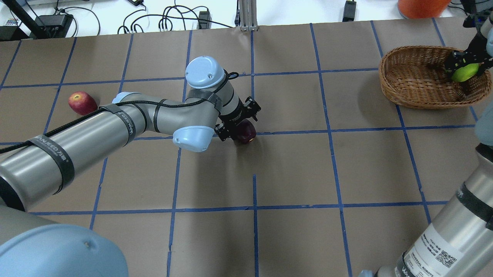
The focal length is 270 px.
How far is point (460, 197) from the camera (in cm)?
39.6
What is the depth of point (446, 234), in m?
0.402
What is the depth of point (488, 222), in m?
0.363
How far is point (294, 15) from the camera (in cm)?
120.7
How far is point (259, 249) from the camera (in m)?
0.737
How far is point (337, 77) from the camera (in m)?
0.956
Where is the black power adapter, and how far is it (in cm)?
(58, 26), 122.6 cm
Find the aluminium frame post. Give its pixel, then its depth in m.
(247, 8), 0.972 m
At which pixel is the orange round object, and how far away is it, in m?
(412, 9), 1.101 m
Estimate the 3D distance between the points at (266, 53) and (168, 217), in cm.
67.3
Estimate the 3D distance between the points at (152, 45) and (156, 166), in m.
0.521
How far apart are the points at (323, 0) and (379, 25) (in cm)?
31.0
